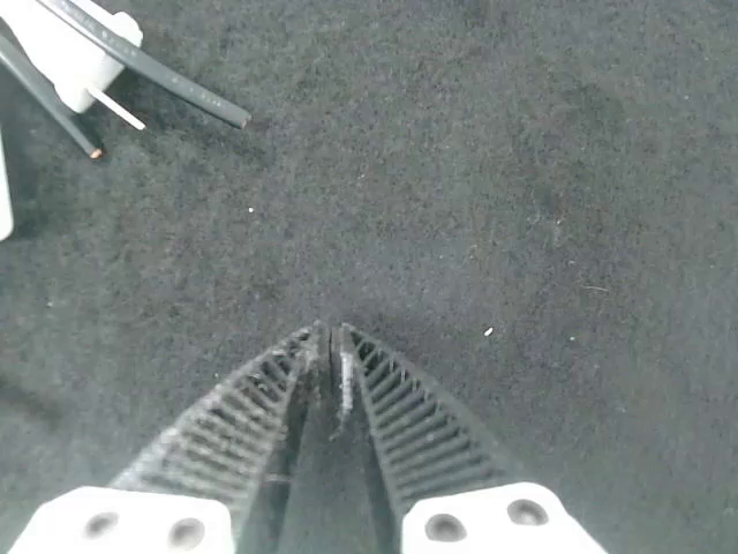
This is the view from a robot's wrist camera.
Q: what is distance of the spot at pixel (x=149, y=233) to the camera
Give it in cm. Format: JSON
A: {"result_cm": 11.9}
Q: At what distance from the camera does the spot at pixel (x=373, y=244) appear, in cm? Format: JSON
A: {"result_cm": 13.6}
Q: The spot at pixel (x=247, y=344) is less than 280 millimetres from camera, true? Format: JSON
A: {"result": true}
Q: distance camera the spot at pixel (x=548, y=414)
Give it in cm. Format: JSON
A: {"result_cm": 14.3}
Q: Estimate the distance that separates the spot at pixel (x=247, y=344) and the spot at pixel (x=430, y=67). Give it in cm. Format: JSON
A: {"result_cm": 8.7}
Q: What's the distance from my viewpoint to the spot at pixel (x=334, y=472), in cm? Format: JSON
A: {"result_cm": 12.9}
